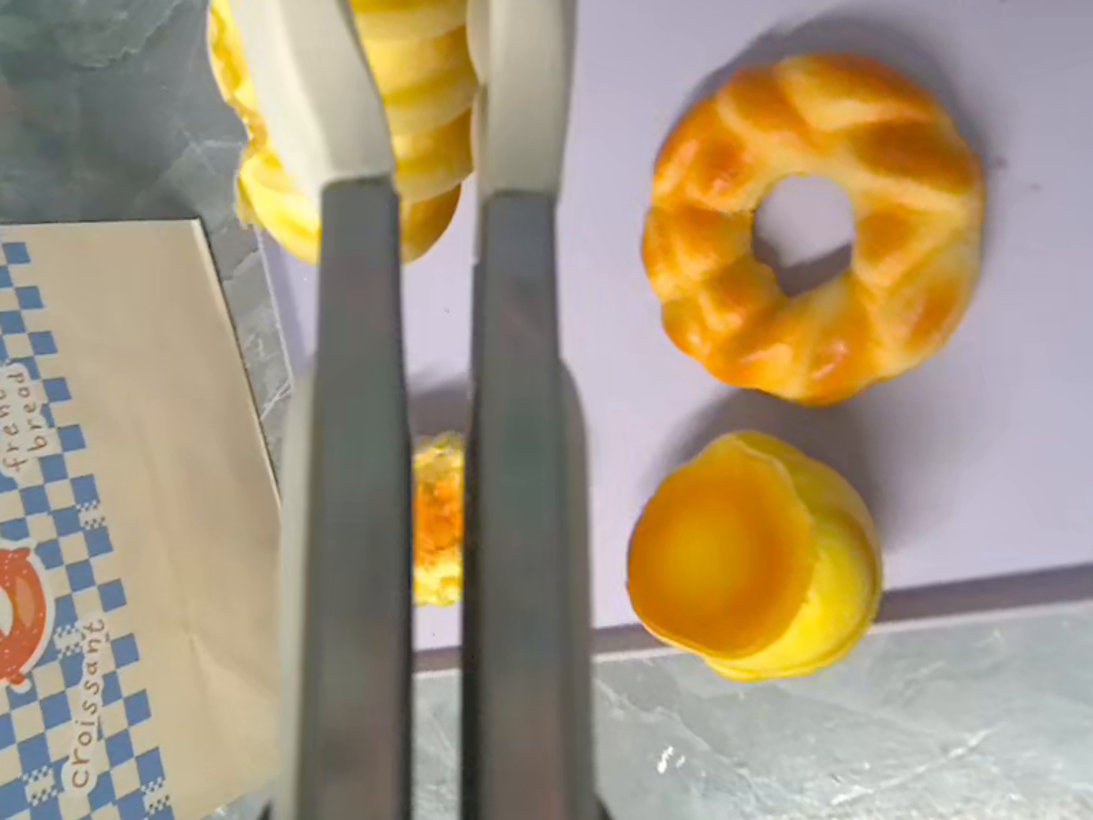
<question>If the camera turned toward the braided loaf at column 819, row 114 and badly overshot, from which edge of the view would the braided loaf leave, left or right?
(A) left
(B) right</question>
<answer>(A)</answer>
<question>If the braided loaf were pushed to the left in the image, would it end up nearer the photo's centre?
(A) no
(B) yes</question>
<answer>(B)</answer>
